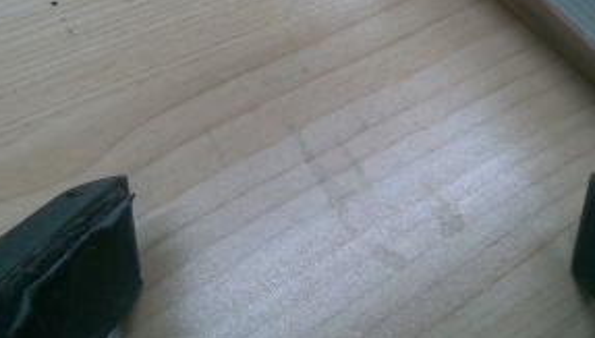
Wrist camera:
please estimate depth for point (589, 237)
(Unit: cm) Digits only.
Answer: 8.0
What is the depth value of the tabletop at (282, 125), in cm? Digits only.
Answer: 11.3
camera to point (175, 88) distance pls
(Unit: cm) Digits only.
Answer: 11.9
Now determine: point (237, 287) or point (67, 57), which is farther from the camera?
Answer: point (67, 57)
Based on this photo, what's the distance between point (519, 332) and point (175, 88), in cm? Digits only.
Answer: 9.9
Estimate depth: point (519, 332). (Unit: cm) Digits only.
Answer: 9.1
